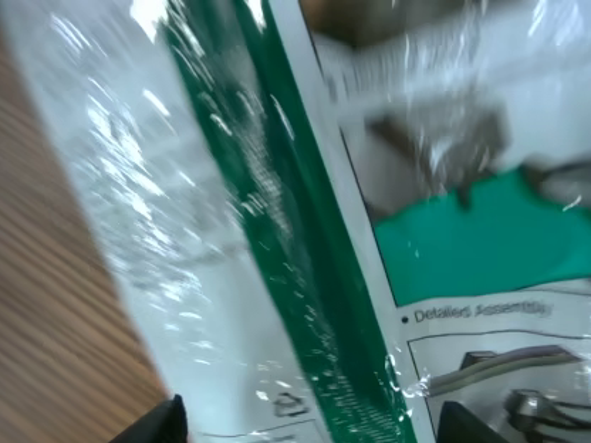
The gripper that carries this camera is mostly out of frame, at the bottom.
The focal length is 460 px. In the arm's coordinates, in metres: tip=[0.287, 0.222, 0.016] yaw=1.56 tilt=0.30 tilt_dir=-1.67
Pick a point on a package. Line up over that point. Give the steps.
Package: at (402, 183)
Spot straight below the gripper: (344, 344)
Error right in the picture ≈ 0.012 m
Error up in the picture ≈ 0.044 m
Picture right, in the arm's axes = (cos(yaw), sin(yaw)) = (cos(1.56), sin(1.56)) = (0.011, 1.000)
Picture up, in the arm's axes = (-sin(yaw), cos(yaw)) = (-1.000, 0.011)
Move = error right * picture right + error up * picture up = 0.012 * (0.011, 1.000) + 0.044 * (-1.000, 0.011) = (-0.044, 0.012) m
New position = tip + move = (0.287, 0.222) + (-0.044, 0.012) = (0.243, 0.234) m
Length of the move = sqrt((-0.044)^2 + 0.012^2) = 0.046 m
Lined up to begin with (within 0.02 m)? 0.046 >= 0.02, so no
